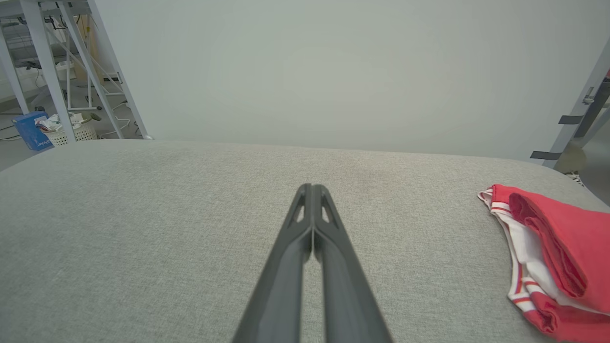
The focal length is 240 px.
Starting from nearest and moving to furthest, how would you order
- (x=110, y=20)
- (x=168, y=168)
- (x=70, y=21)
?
(x=168, y=168) → (x=110, y=20) → (x=70, y=21)

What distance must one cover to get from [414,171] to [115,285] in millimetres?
397

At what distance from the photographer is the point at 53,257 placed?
0.252 meters

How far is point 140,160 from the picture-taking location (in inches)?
16.59

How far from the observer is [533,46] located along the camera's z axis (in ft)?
1.480

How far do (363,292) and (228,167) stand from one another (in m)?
0.362

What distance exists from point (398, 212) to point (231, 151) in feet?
1.003

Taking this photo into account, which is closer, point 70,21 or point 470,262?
point 470,262

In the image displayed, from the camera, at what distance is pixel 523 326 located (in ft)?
0.602

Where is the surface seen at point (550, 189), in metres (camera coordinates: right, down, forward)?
(0.356, 0.026, 0.339)

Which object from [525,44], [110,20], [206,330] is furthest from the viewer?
[110,20]

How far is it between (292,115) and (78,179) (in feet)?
1.514

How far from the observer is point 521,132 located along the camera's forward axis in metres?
0.546

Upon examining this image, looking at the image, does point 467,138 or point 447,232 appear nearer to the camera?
point 447,232

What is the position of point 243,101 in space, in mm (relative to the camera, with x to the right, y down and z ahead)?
(-171, -193, 664)

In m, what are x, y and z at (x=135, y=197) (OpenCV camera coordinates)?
(-0.234, 0.036, 0.329)

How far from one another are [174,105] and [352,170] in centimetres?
62.5

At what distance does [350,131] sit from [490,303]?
0.490 metres

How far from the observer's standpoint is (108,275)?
0.759ft

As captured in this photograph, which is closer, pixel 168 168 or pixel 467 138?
pixel 168 168

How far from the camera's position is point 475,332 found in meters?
0.182

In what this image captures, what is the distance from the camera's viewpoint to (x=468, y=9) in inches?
17.50

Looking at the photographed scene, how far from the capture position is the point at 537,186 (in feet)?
1.126
